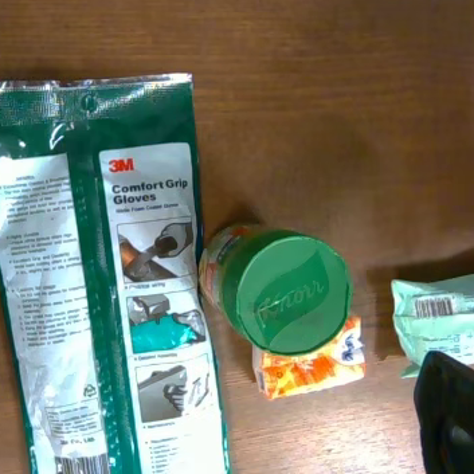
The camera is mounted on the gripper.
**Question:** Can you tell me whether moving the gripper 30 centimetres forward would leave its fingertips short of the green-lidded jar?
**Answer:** no

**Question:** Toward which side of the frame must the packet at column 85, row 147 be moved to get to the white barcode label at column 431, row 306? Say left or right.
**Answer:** right

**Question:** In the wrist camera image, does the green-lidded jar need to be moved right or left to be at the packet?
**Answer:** left

